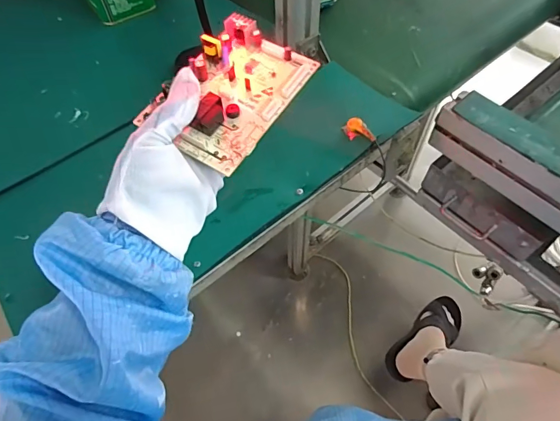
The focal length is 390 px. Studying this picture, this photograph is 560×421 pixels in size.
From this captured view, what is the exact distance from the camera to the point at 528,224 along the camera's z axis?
0.437 metres

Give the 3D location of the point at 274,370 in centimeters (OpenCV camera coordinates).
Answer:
(-1.6, 41.9, 104.7)

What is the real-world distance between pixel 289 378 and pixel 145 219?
0.891 meters

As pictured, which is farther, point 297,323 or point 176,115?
point 297,323

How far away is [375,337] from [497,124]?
2.577ft

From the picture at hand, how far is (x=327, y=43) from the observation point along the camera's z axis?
536mm

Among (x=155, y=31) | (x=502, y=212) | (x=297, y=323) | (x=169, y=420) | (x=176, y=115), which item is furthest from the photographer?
(x=297, y=323)

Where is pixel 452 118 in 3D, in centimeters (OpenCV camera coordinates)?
(18.5, -10.0, 42.8)

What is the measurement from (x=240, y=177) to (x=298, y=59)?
5.30 inches

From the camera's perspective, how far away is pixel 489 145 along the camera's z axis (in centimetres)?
41.1

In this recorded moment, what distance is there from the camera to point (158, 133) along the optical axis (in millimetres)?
281

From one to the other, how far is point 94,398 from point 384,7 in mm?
590

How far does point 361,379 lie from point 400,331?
0.584 ft

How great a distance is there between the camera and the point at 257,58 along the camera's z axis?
0.353m

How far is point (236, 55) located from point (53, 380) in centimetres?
29.0

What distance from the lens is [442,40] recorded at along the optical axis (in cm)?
53.3

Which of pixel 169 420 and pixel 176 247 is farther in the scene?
pixel 169 420

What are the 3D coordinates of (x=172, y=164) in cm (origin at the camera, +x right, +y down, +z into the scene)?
(-8.0, -3.4, 28.9)

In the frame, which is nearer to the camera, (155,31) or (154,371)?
(154,371)

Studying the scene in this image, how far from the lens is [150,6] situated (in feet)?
1.961

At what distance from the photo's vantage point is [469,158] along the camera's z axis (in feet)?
1.454

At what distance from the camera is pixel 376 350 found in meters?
1.045

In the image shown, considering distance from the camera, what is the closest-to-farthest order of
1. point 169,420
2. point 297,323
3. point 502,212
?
point 502,212 → point 169,420 → point 297,323
